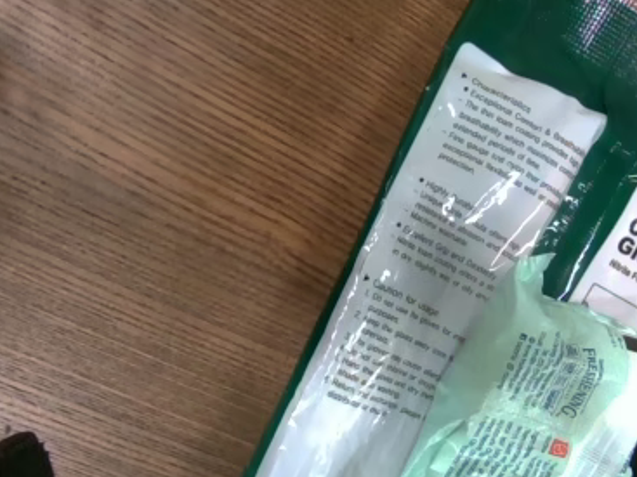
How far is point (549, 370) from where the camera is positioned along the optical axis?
0.146m

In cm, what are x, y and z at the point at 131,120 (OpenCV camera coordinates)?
(-5.6, -3.5, 17.3)

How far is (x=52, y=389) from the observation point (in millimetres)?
175

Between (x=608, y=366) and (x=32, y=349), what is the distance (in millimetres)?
167

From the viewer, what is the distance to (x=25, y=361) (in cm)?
17.4

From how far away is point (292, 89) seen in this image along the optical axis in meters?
0.177

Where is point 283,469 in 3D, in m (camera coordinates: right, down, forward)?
(-0.011, 0.075, 0.181)

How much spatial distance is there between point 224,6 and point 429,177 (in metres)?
0.081

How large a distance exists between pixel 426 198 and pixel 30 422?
0.463 ft

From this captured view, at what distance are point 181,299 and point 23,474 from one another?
0.317 feet

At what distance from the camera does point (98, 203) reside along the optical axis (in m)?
0.174

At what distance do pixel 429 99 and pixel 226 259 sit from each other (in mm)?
81

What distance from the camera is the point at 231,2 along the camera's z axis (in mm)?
174

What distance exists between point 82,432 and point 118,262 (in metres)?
0.055

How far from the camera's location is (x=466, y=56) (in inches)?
6.89

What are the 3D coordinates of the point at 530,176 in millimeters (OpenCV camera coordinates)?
(67, -20, 176)

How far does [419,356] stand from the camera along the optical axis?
7.15 inches

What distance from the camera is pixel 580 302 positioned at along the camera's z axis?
17.6cm
